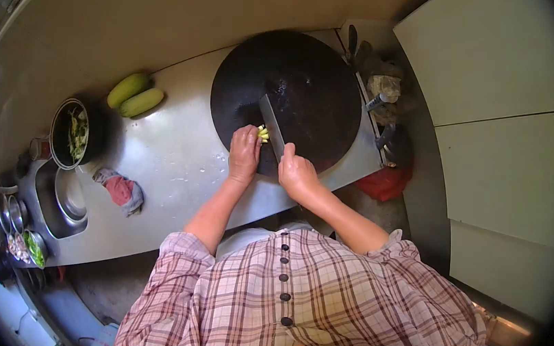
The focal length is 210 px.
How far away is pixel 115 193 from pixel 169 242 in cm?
32.8

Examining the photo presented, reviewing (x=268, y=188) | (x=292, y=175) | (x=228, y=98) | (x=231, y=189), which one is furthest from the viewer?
(x=268, y=188)

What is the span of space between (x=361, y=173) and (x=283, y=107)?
34.0cm

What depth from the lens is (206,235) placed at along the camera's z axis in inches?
14.93

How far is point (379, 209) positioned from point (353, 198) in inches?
10.94

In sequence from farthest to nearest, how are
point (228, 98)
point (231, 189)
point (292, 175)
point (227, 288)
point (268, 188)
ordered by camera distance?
1. point (268, 188)
2. point (228, 98)
3. point (231, 189)
4. point (292, 175)
5. point (227, 288)

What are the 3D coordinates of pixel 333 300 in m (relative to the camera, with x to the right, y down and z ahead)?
(0.065, 0.148, 0.206)

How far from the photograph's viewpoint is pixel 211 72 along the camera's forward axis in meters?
0.564

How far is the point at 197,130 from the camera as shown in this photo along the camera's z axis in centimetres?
55.2

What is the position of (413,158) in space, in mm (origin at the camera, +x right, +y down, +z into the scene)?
(890, -77, 1162)

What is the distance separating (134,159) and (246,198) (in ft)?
1.184

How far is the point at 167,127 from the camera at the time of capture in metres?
0.534

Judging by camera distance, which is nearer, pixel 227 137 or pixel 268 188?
pixel 227 137

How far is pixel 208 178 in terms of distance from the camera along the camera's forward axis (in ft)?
1.849

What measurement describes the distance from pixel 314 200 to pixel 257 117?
0.267 meters

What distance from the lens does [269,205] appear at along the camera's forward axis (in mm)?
609

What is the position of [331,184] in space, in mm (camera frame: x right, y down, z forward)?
(174, 38, 659)

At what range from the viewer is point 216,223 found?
409 mm

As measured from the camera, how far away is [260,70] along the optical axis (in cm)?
53.3

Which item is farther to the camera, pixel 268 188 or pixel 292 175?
pixel 268 188

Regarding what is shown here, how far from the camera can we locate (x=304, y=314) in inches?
7.63

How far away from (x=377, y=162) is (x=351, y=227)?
38.2 cm

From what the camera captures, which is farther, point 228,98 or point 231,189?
point 228,98
